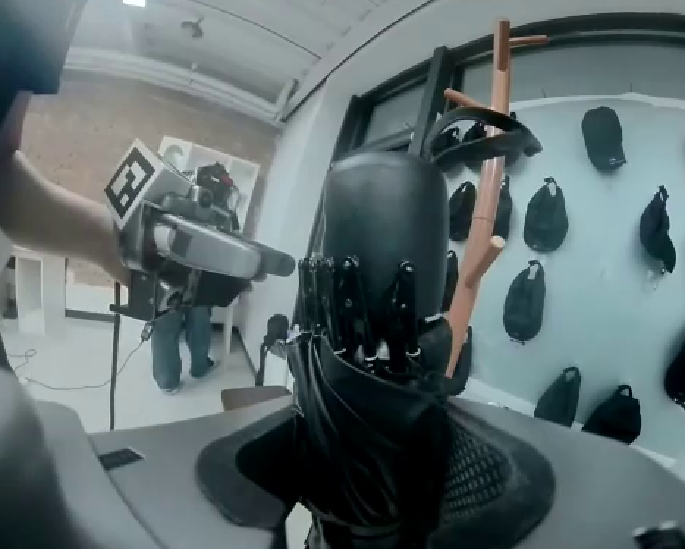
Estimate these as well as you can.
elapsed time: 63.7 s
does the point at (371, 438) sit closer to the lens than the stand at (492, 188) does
Yes

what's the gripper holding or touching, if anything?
the black fingers seem to be at a dark, shiny, folded item, but it's hard to tell exactly what it is.

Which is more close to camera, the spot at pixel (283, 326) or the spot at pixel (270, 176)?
The spot at pixel (283, 326)

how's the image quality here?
a bit soft, with fisheye distortion and a cool tint

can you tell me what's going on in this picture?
it's a wide-angle view of a room with a wooden coat rack, dark caps or bags hanging on a pale wall, a shiny black item in the middle, and someone standing in the background.

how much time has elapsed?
63.7 seconds have elapsed.

